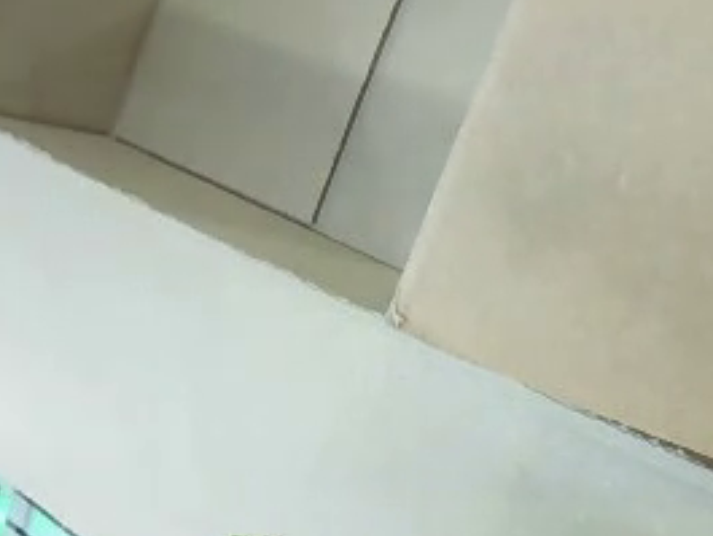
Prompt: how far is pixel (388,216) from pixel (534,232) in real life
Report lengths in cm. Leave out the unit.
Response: 17.1

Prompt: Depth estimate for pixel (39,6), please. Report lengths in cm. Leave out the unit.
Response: 39.2

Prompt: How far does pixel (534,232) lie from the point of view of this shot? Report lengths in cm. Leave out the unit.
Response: 22.5

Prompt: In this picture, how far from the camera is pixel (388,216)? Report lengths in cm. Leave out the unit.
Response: 39.3

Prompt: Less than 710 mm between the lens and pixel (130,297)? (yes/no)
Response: Yes.

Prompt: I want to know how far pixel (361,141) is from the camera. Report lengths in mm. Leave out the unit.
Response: 399

